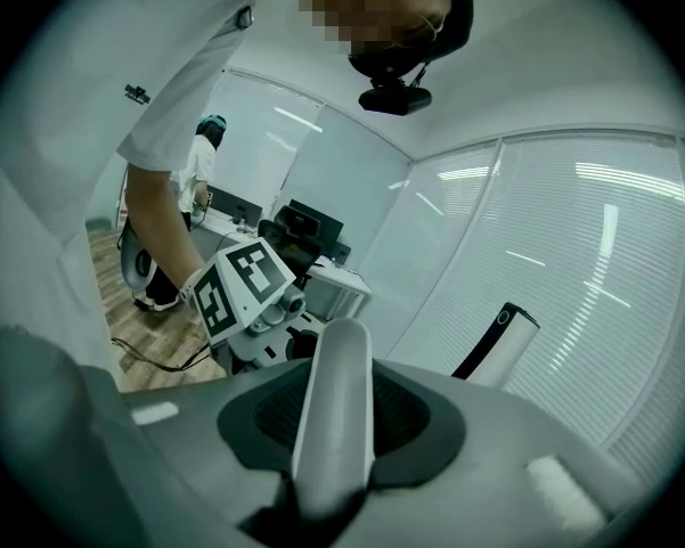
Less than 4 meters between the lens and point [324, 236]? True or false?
true
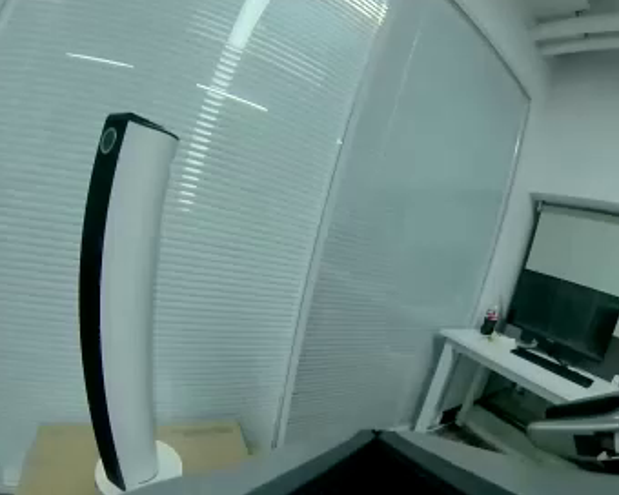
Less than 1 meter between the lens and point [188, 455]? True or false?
true
